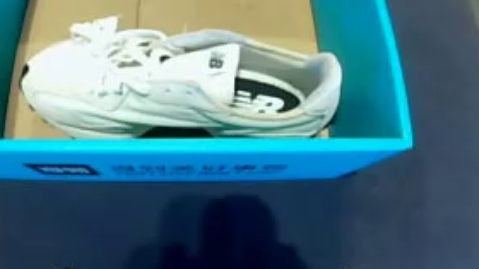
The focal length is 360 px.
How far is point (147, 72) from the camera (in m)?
0.271
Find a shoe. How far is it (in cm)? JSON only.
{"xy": [105, 84], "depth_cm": 27.9}
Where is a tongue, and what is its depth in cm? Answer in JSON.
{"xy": [211, 67], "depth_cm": 26.5}
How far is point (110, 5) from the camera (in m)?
0.387
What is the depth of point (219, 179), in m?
0.341
